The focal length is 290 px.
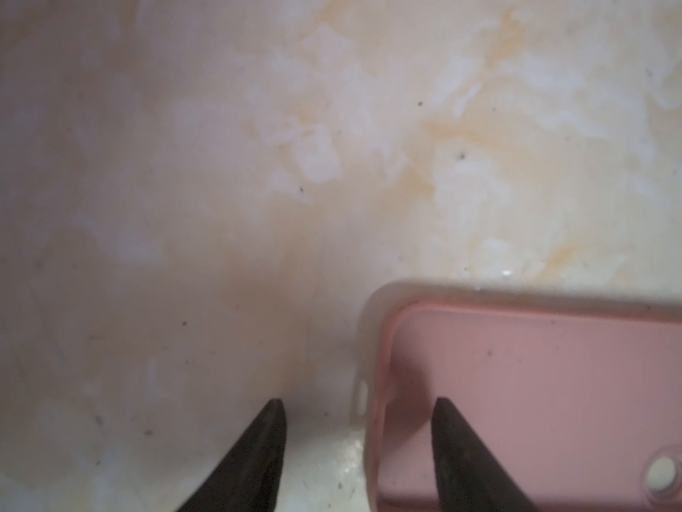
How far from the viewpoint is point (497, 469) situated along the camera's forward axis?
0.064 meters

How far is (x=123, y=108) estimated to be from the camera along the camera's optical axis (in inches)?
3.60

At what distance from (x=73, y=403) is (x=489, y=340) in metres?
0.140

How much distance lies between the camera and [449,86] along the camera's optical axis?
0.092 metres

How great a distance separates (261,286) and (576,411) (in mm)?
122

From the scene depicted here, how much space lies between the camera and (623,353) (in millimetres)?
100

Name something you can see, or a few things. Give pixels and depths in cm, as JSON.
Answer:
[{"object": "case", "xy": [563, 399], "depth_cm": 10.1}]

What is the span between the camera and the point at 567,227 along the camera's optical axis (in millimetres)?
96

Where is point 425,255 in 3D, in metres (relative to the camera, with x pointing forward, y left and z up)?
(0.096, -0.029, 0.000)

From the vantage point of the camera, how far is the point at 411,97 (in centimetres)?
9.2

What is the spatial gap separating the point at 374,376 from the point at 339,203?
5.7cm

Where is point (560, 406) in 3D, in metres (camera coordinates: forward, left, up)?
(0.102, -0.081, -0.052)

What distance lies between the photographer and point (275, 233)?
0.095 meters

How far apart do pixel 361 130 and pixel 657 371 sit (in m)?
0.137

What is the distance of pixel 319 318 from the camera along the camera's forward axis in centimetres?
9.7
